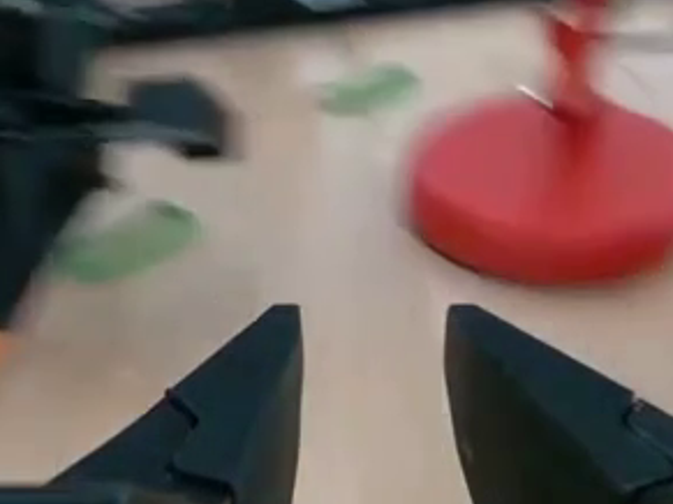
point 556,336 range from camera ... 31.3 cm
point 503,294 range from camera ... 33.6 cm
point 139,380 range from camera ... 30.8 cm
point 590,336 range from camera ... 31.2 cm
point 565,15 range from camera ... 34.5 cm
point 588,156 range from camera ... 37.1 cm
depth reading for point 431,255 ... 36.2 cm
